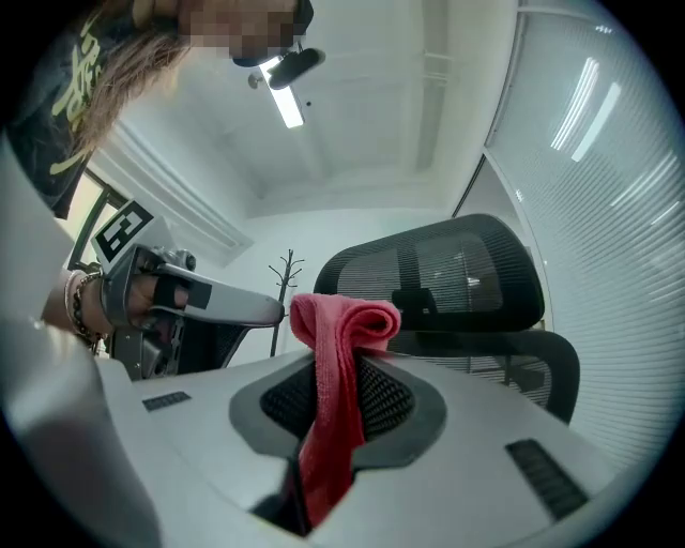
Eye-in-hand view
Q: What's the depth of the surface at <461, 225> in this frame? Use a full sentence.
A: Along the camera's viewing axis, the surface at <461, 225> is 201 millimeters out.
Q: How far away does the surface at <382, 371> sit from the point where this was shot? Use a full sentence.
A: The camera sees the surface at <382, 371> at a depth of 68 millimeters.
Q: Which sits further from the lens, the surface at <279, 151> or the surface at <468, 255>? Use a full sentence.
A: Looking at the surface at <468, 255> and the surface at <279, 151>, the one further back is the surface at <279, 151>.
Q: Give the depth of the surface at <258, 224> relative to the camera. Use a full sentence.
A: The z-distance from the camera to the surface at <258, 224> is 2416 millimeters.
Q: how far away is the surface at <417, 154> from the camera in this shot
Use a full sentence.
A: From where the picture was taken, the surface at <417, 154> is about 1986 millimeters away.
